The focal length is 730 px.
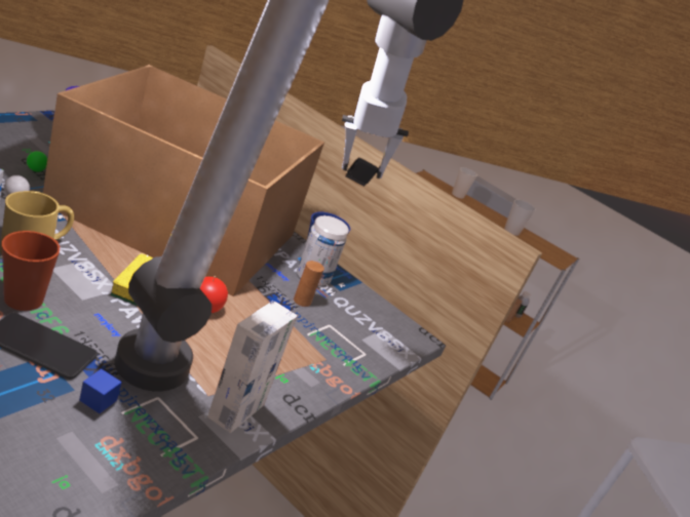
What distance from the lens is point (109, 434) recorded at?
3.089ft

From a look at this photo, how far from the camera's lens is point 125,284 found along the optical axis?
1168 millimetres

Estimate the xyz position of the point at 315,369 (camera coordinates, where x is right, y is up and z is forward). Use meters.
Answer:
(-0.048, -0.182, 1.196)

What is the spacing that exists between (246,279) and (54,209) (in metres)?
0.349

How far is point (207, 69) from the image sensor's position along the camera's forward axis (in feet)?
6.432

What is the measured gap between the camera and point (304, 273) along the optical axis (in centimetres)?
131.4

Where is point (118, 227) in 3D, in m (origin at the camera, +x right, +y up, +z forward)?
(-0.405, 0.056, 1.305)

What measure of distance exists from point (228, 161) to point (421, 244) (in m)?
0.817

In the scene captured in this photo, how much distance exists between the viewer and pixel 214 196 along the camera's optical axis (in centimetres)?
92.0

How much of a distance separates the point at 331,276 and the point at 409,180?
0.349 meters

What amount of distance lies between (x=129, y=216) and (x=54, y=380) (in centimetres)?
38.4

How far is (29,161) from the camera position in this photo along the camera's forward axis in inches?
55.34

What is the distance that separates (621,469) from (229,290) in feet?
4.694

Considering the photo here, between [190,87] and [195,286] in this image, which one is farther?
[190,87]

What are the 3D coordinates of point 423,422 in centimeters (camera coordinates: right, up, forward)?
(18.6, -38.8, 174.8)

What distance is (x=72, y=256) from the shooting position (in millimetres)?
1235

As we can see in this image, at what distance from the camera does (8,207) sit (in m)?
1.131

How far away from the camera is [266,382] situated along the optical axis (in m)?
1.037

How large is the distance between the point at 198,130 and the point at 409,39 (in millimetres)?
711
